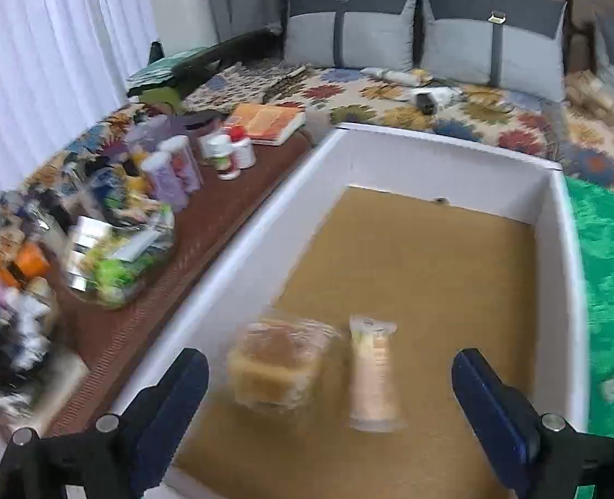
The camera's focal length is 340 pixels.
depth from camera for pixel (x=299, y=57)

1252 millimetres

I want the one farther from the camera, pixel (x=66, y=138) or pixel (x=224, y=52).

pixel (x=66, y=138)

At what distance from the camera does pixel (x=325, y=24) appear?

1134 millimetres

Determine the distance from pixel (x=201, y=483) to pixel (x=299, y=57).

1427 millimetres

Compute the depth of pixel (x=594, y=180) in camera coordinates.

591 millimetres

